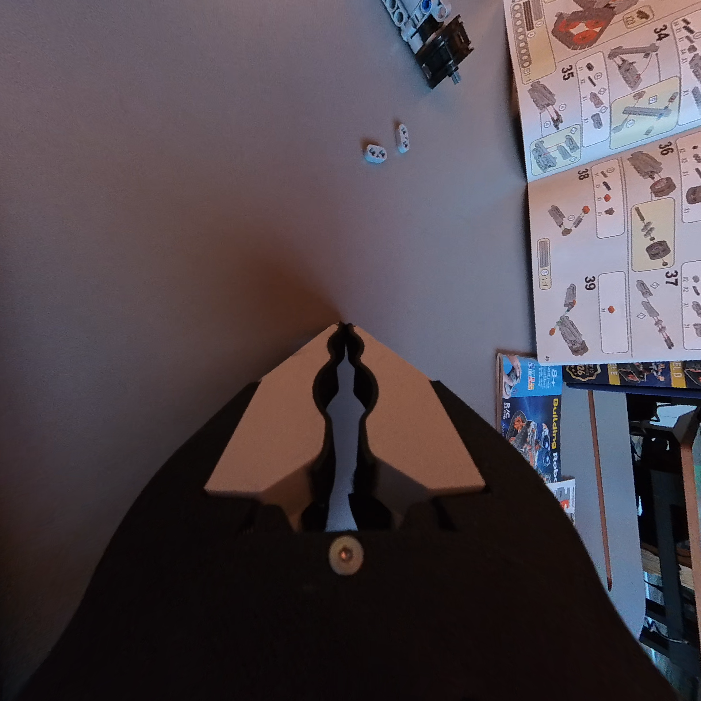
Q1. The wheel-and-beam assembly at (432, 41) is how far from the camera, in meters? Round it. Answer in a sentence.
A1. Seen from the camera, the wheel-and-beam assembly at (432, 41) lies at a depth of 0.18 m.

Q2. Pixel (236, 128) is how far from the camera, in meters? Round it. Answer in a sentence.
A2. Seen from the camera, pixel (236, 128) lies at a depth of 0.13 m.

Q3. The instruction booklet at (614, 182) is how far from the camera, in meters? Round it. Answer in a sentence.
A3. Seen from the camera, the instruction booklet at (614, 182) lies at a depth of 0.25 m.

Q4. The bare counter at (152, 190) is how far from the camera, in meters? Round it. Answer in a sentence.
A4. Seen from the camera, the bare counter at (152, 190) lies at a depth of 0.11 m.

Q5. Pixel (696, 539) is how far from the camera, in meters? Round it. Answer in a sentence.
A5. Seen from the camera, pixel (696, 539) lies at a depth of 1.18 m.

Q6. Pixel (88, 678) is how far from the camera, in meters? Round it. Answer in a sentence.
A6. Seen from the camera, pixel (88, 678) lies at a depth of 0.04 m.

